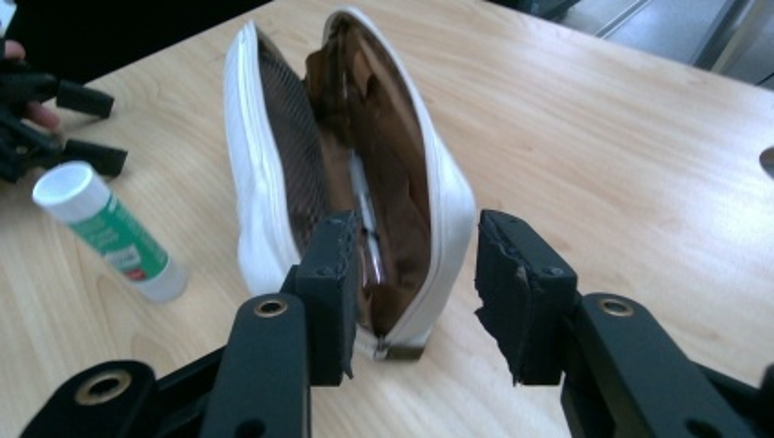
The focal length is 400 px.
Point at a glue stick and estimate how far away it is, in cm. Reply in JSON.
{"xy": [110, 232], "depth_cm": 19.4}
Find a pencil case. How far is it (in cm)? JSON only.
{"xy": [274, 183], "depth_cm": 16.0}
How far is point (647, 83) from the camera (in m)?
0.34
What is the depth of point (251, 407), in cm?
4.9
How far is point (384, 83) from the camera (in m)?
0.21
